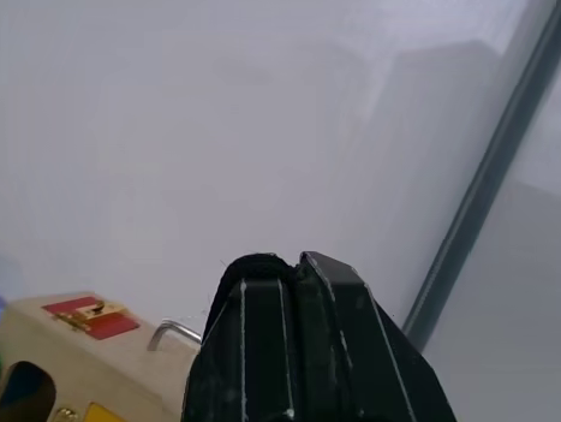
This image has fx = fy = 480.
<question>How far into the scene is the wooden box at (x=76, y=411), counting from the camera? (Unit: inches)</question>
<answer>Roughly 12.1 inches.</answer>
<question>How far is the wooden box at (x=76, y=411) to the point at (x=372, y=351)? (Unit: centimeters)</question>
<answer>Roughly 30.8 centimeters.</answer>
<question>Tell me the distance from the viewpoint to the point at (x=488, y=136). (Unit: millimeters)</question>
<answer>Roughly 676 millimeters.</answer>
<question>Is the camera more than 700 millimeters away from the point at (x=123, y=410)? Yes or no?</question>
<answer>No.</answer>
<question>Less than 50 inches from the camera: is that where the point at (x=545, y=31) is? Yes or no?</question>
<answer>Yes.</answer>
